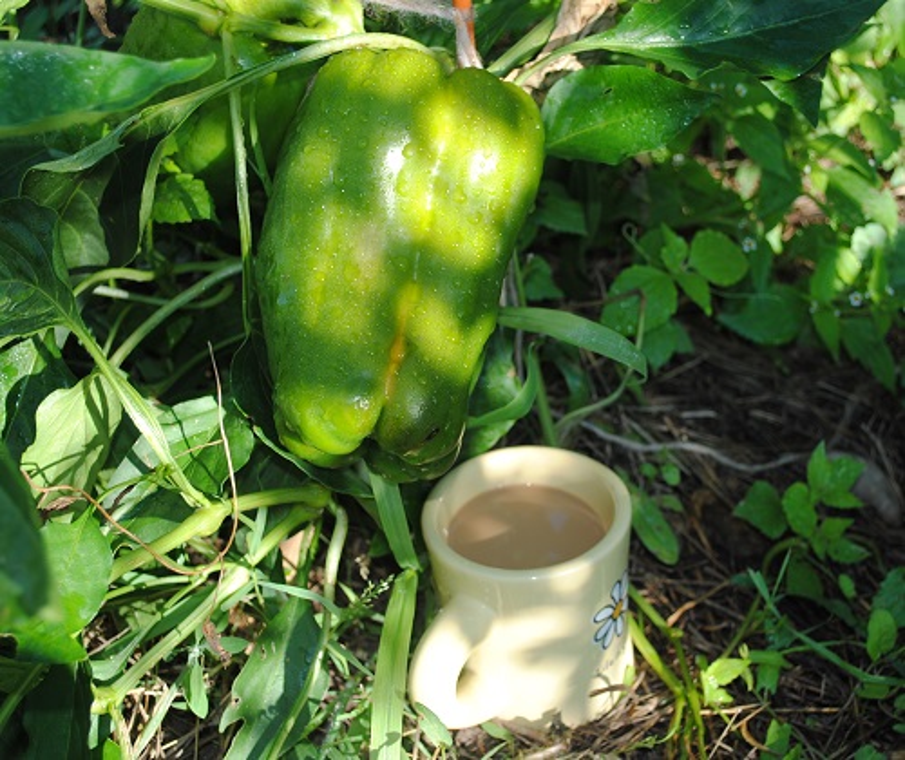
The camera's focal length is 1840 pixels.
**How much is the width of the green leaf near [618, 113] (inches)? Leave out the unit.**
1.4

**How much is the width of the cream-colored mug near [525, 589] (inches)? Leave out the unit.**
2.9

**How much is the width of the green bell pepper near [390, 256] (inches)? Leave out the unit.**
3.4

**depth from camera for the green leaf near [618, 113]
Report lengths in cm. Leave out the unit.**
69.9

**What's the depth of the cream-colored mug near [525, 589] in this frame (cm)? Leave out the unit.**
65.7

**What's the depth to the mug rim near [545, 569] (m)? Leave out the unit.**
0.659

